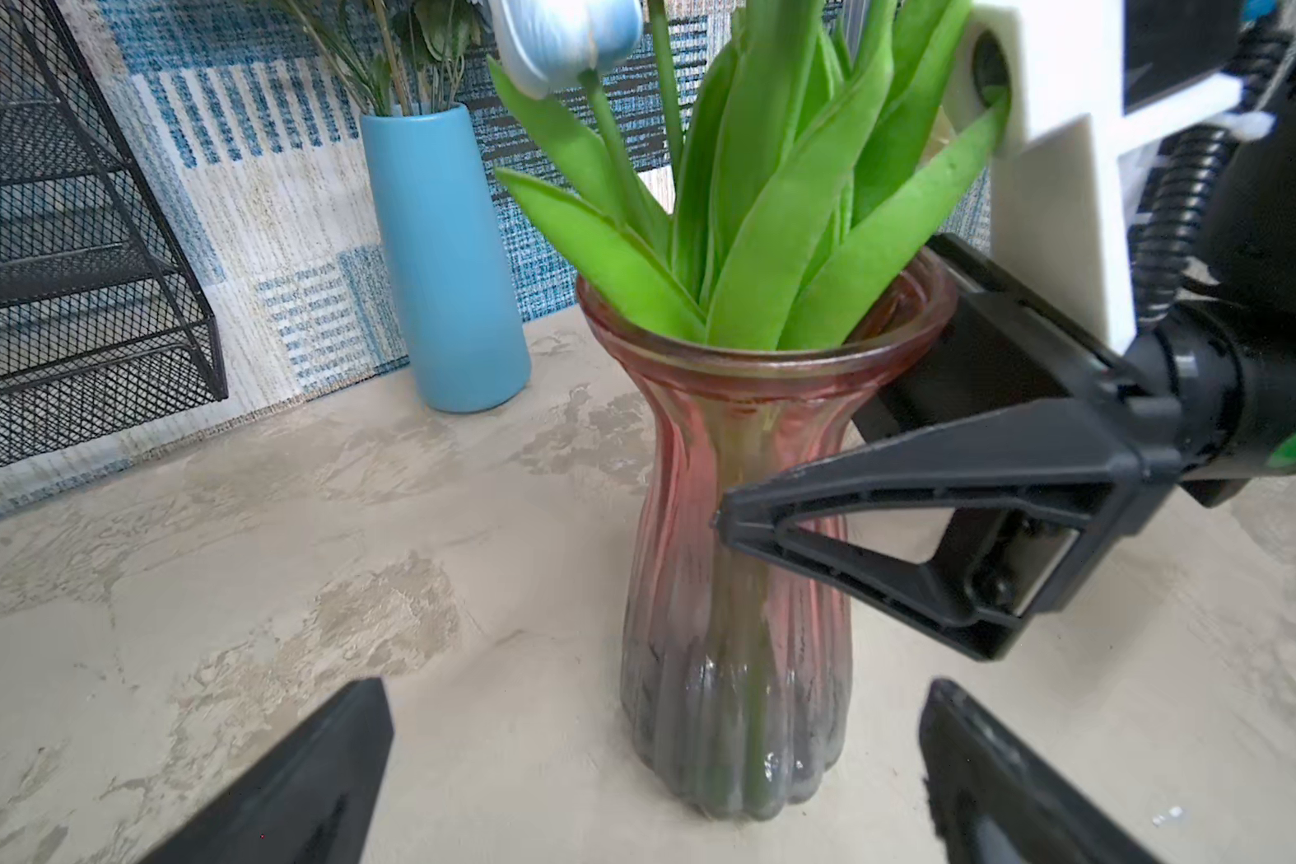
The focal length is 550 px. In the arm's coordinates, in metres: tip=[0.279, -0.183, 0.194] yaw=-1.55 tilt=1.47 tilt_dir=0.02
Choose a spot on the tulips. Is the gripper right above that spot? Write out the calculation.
Tulips: pixel (787, 198)
Spot straight below the gripper: below the picture
Gap right in the picture ≈ 0.035 m
Gap up in the picture ≈ 0.067 m
Picture right, in the arm's axes = (cos(yaw), sin(yaw)) = (cos(-1.55), sin(-1.55)) = (0.021, -1.000)
Picture up, in the arm's axes = (-sin(yaw), cos(yaw)) = (1.000, 0.021)
Move = gap right × picture right + gap up × picture up = 0.035 × (0.021, -1.000) + 0.067 × (1.000, 0.021) = (0.068, -0.034) m
Goal = tip + move = (0.279, -0.183) + (0.068, -0.034) = (0.347, -0.217) m
Length of the move = √(0.068² + (-0.034)²) = 0.076 m
Lined up (within 0.02 m)? 0.076 ≥ 0.02, so no
